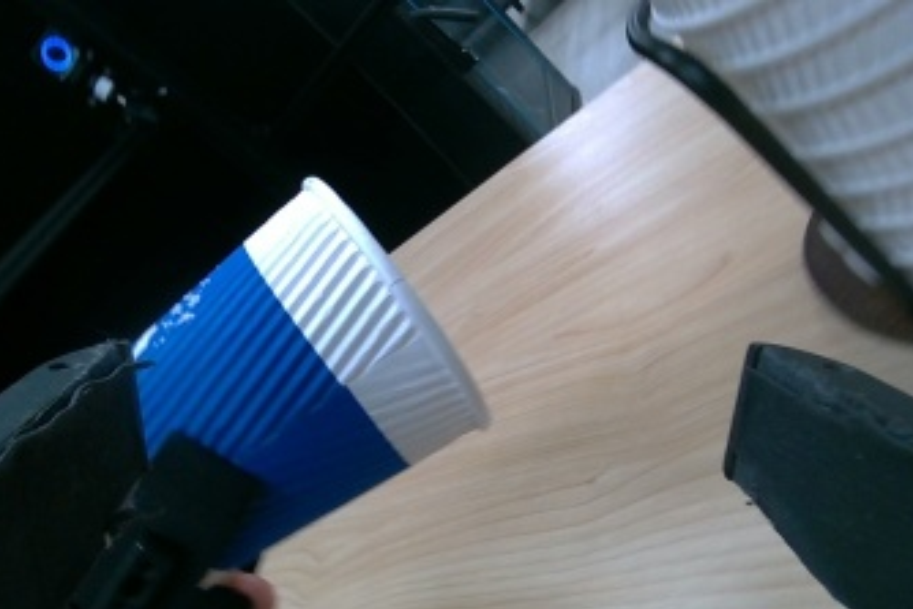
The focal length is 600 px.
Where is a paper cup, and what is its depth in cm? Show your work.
Pixel: (307, 375)
Edges: (189, 436), (412, 292)
Apparent size = sqrt((412 - 189)**2 + (436 - 292)**2) = 265 px
Physical size ~ 6.0 cm
Distance = focal length * physical size / apparent size = 600 * 6.0 / 265 = 13.6 cm
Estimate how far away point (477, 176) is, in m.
1.45
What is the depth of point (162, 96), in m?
1.29
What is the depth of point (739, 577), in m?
0.19
